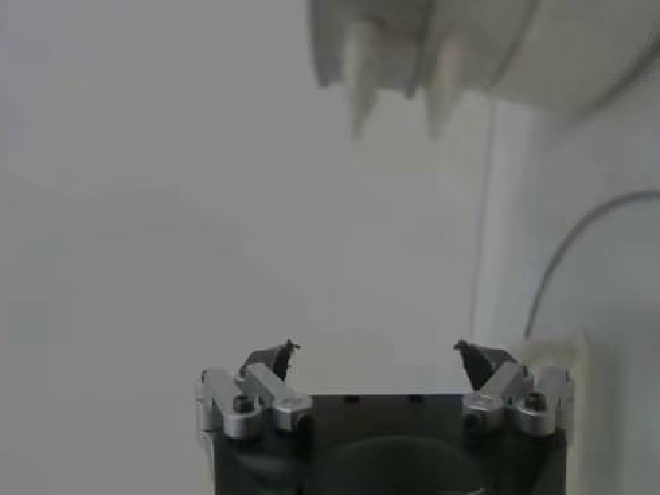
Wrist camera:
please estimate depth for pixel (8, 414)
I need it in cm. About 61.9 cm.
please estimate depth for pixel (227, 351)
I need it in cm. About 61.9 cm.
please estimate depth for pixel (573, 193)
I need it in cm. About 34.9 cm.
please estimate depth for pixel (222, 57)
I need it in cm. About 62.7 cm.
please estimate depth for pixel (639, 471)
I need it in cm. About 23.8 cm.
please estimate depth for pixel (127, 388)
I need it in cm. About 61.9 cm.
